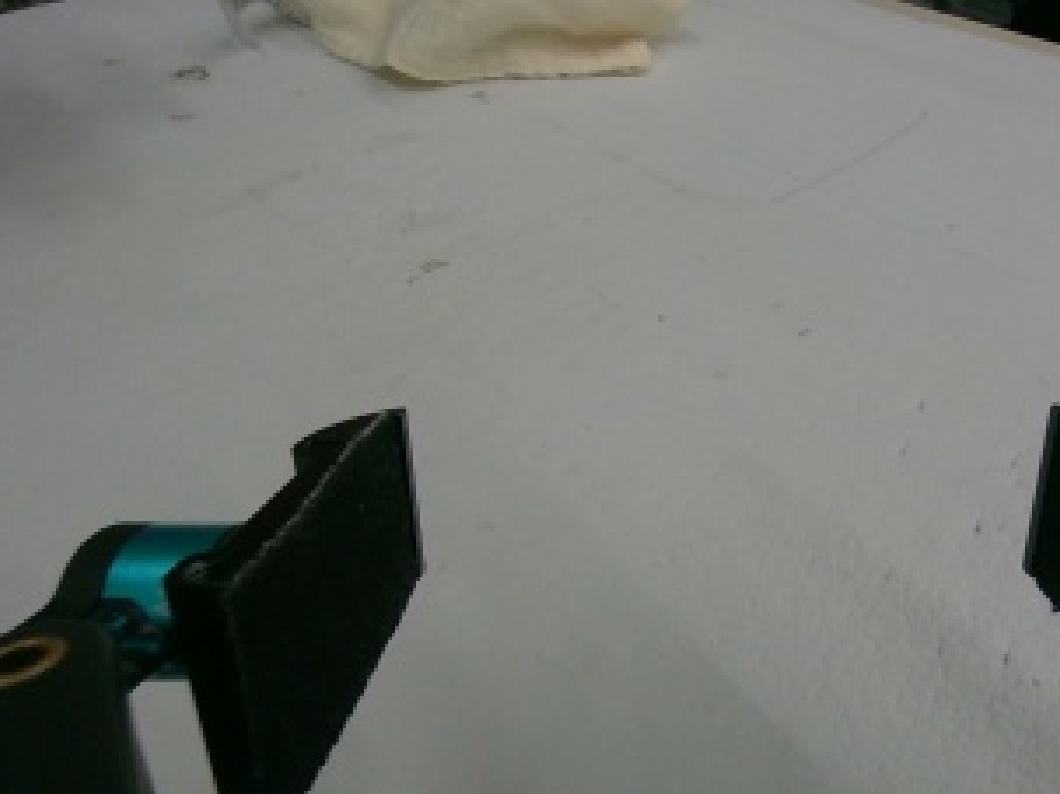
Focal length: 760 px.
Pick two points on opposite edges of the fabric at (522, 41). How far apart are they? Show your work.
Physical span ≈ 17.9 cm
Endpoints: (323, 41), (648, 41)
Span in the image = 648 - 323 = 325 px
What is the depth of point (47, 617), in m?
0.07
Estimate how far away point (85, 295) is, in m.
0.25
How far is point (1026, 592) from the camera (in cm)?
16.7
